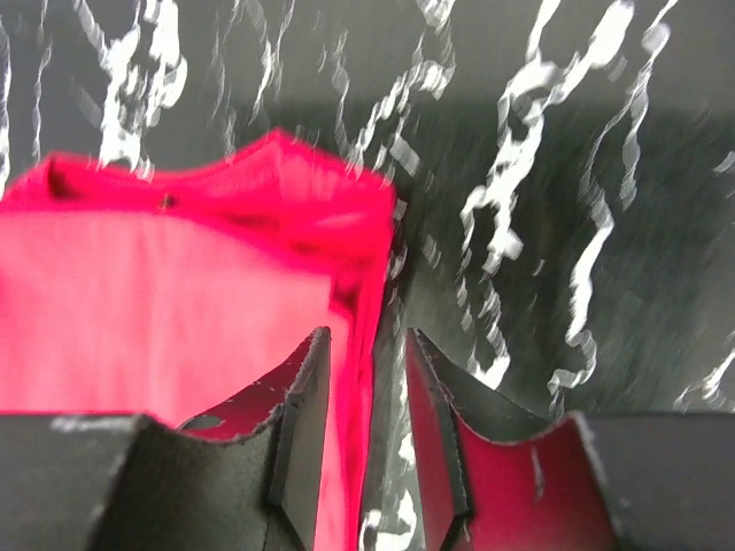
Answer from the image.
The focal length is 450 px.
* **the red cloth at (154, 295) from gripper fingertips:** 14.0 centimeters
